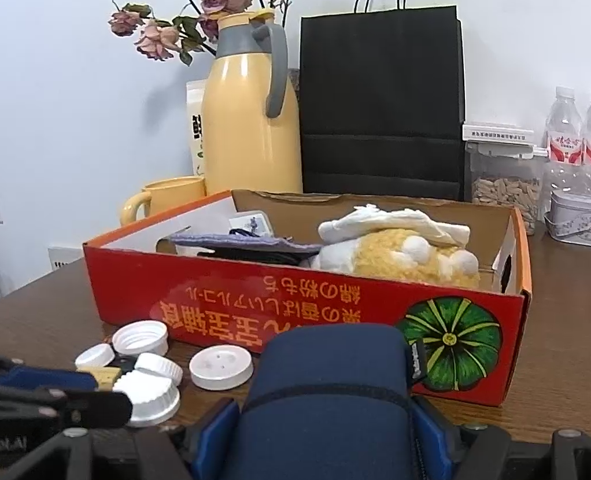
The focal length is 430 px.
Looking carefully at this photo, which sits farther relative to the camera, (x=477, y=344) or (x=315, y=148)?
(x=315, y=148)

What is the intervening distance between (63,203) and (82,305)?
3.096 ft

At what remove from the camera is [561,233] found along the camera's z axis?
1.674 ft

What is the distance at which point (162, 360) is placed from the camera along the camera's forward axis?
23.6 centimetres

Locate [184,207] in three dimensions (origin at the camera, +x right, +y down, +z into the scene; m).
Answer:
(-0.117, -0.036, 0.443)

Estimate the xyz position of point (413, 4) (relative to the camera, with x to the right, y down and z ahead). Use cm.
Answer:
(19.1, -41.2, 64.0)

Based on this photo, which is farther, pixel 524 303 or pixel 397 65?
pixel 397 65

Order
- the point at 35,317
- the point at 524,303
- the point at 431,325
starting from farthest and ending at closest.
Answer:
1. the point at 35,317
2. the point at 431,325
3. the point at 524,303

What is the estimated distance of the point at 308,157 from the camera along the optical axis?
68.3 centimetres

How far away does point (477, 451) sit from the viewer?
74 mm

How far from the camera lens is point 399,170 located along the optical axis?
61.9 cm

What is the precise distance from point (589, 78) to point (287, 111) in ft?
1.60

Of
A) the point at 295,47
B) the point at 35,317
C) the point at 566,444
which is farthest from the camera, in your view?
the point at 295,47

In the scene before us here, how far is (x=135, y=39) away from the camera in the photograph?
2.982 feet

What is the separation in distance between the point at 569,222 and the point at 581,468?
539 mm

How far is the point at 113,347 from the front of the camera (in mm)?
280

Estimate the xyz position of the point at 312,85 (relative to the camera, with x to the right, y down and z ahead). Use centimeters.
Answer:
(2.4, -24.7, 65.5)

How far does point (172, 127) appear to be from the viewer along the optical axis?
92.8 cm

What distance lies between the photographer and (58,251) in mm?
1246

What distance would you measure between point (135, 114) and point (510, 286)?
951mm

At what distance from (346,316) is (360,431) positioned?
0.13 metres

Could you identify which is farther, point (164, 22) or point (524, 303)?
point (164, 22)

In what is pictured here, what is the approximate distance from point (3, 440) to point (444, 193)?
1.954 feet
